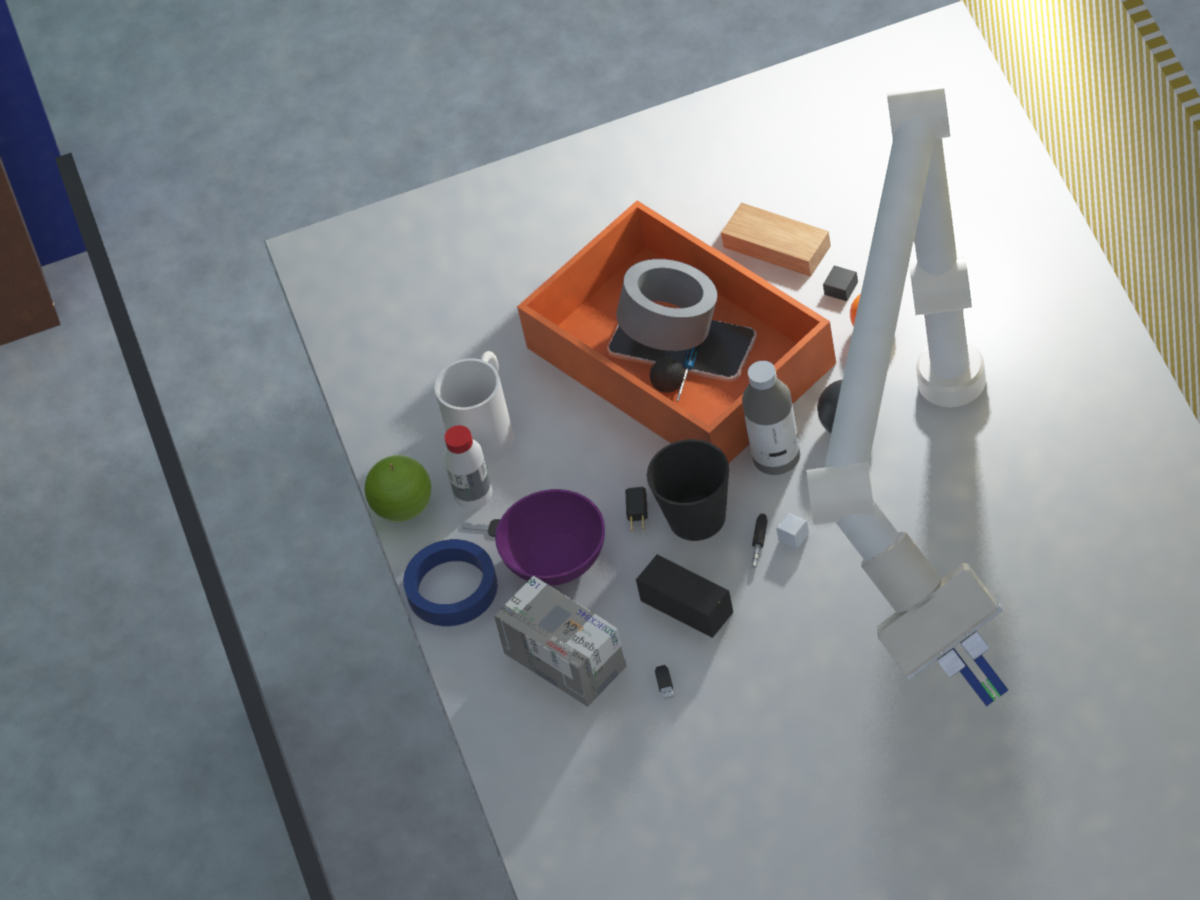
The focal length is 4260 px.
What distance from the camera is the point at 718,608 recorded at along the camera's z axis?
459.1 centimetres

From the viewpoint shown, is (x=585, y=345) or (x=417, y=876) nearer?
(x=585, y=345)

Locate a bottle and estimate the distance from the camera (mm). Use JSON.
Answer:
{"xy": [466, 468], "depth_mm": 4708}

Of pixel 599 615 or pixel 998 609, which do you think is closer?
pixel 998 609

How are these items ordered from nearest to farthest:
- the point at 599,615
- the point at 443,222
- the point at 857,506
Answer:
the point at 857,506 → the point at 599,615 → the point at 443,222

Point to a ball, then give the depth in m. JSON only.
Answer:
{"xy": [667, 375], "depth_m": 4.782}

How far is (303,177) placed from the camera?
20.601ft

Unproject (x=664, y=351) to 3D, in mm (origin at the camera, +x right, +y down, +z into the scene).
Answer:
(73, -112, 4853)

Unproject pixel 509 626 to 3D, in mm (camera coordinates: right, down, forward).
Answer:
(-97, 189, 4571)

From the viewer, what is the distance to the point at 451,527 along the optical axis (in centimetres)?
475.4

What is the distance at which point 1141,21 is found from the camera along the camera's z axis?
437.3cm

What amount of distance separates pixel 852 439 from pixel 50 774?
5.567 feet

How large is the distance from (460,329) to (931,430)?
0.575 metres

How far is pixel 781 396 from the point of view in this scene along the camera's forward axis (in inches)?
183.16

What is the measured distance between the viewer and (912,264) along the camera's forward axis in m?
4.641

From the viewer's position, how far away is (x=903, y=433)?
15.572 ft

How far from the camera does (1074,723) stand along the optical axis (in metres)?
4.477

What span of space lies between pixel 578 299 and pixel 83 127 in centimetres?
169.8

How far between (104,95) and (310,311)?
61.50 inches
